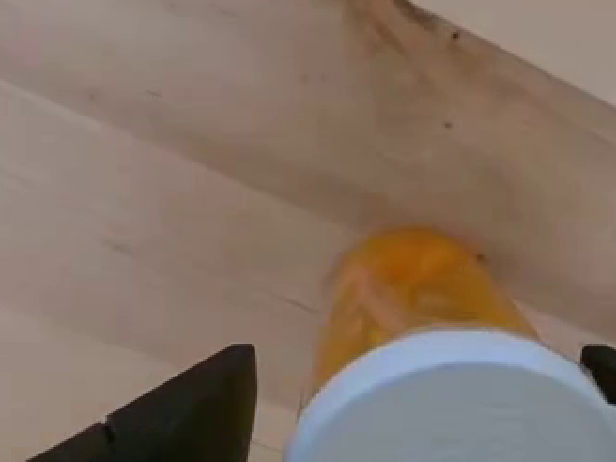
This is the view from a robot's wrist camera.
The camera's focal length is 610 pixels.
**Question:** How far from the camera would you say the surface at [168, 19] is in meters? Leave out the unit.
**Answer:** 0.120

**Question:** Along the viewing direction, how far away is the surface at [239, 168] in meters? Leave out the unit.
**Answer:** 0.126

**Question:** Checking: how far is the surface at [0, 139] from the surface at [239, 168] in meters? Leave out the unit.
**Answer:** 0.047

